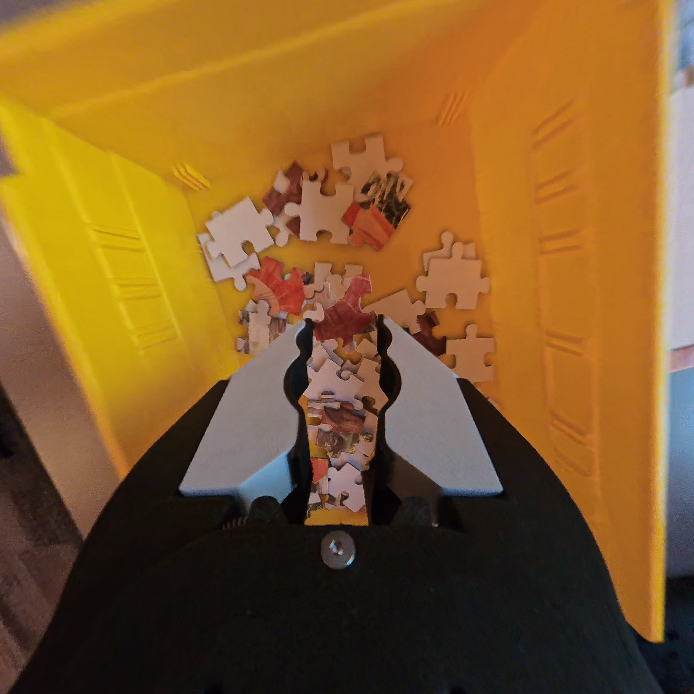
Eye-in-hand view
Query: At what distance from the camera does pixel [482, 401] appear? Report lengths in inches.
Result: 3.4 inches, roughly.
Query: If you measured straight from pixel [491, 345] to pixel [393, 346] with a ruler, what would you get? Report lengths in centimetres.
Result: Straight line: 12.3 centimetres.
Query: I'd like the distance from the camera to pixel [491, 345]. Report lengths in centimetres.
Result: Pixel [491, 345] sits about 20.1 centimetres away.
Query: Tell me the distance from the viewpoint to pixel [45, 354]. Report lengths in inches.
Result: 8.7 inches from the camera.
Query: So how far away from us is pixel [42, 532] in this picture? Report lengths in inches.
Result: Somewhere near 44.8 inches.
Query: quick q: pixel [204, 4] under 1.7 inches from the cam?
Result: no
